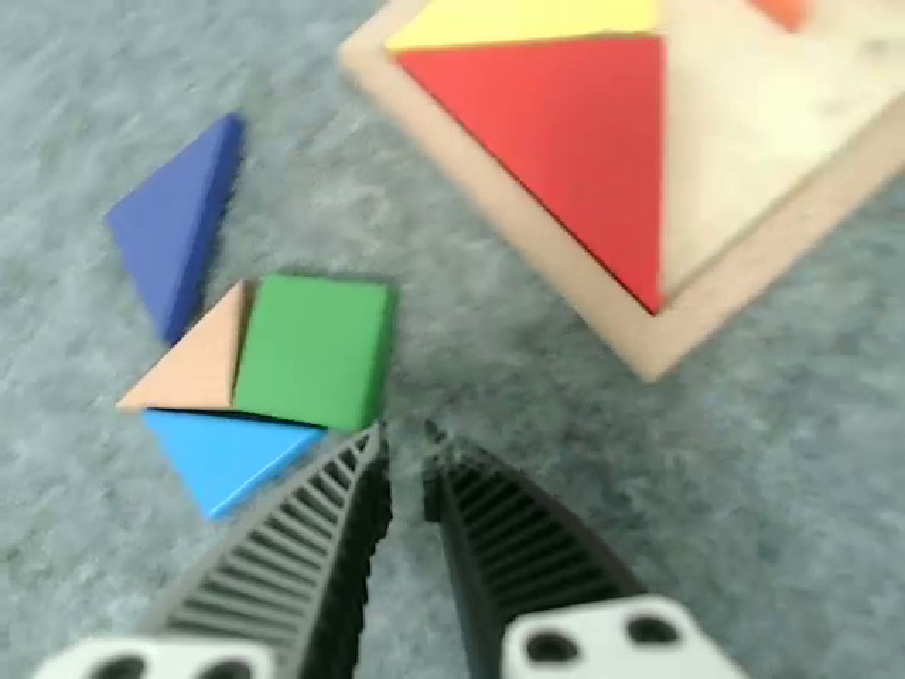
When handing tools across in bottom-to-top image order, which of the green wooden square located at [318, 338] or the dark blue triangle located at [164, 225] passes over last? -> The dark blue triangle
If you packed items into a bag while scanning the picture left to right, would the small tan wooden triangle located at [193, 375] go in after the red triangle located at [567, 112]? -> No
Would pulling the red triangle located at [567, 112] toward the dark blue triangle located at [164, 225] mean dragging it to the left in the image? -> Yes
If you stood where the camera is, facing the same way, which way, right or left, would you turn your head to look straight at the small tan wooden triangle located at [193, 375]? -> Left
